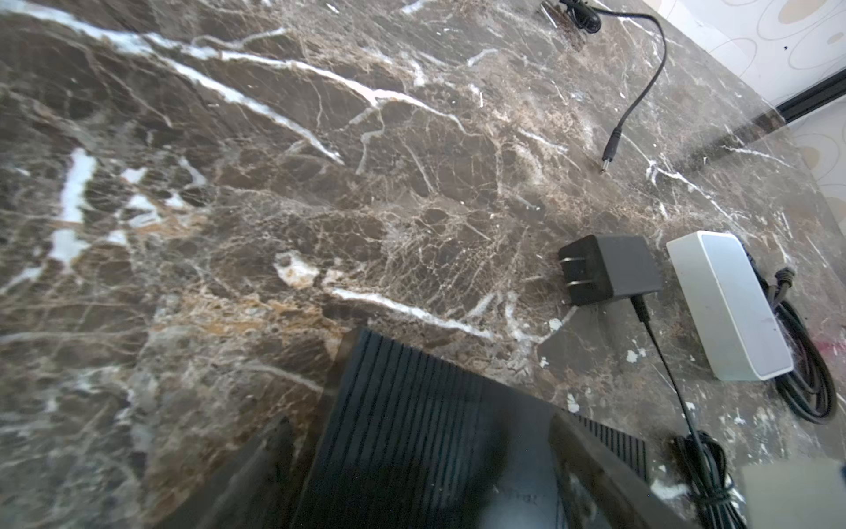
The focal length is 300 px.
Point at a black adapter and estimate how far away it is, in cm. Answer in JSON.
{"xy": [609, 267], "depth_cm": 16.2}
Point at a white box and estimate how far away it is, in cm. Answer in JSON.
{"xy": [741, 337], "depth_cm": 20.5}
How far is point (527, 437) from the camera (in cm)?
10.9
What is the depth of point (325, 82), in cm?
15.4
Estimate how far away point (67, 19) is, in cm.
11.4
